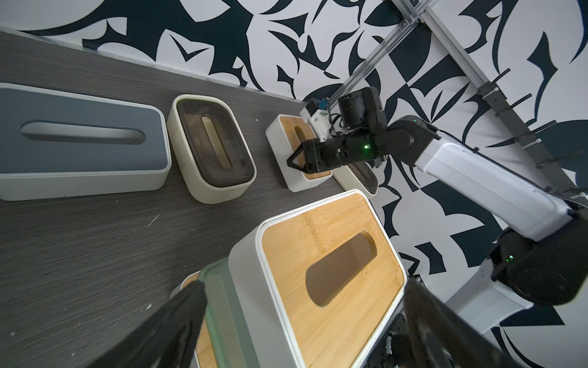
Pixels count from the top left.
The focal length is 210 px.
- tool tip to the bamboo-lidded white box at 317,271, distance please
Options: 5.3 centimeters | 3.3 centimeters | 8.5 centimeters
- 8.5 centimeters
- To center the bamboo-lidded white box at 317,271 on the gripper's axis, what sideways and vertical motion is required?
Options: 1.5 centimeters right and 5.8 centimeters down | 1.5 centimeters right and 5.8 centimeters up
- 1.5 centimeters right and 5.8 centimeters down
